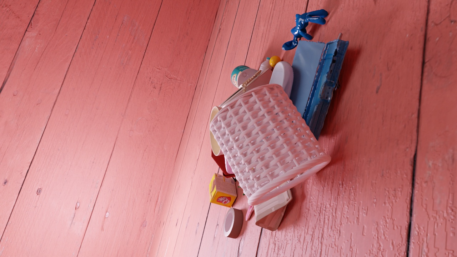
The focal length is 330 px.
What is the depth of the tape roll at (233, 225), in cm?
106.8
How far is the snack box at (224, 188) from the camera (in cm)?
119.1
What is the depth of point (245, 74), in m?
1.266
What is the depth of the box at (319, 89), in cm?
78.5
